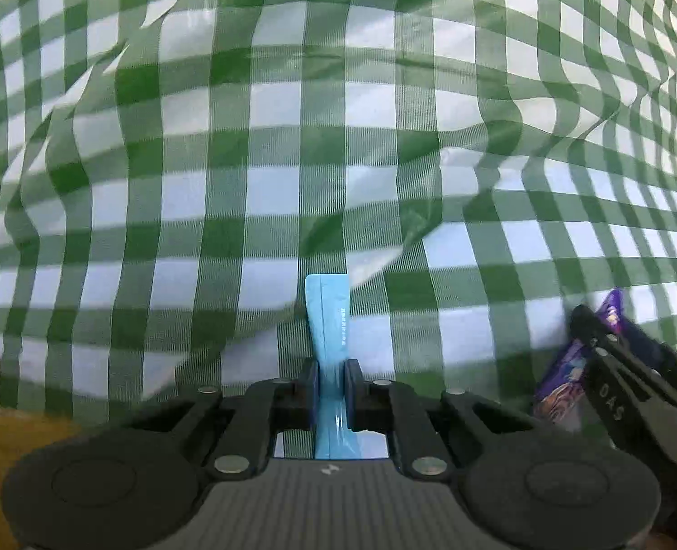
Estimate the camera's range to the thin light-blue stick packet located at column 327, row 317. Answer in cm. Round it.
I'd estimate 16 cm.
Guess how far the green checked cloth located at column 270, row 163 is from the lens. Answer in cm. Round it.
About 19 cm from the camera.
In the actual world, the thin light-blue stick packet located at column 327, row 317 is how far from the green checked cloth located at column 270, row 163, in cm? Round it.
Somewhere around 10 cm.
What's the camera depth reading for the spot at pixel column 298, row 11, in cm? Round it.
Somewhere near 15 cm.
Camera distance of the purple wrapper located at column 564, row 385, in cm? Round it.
Estimated at 15 cm.
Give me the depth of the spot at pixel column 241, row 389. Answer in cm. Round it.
The spot at pixel column 241, row 389 sits about 15 cm away.
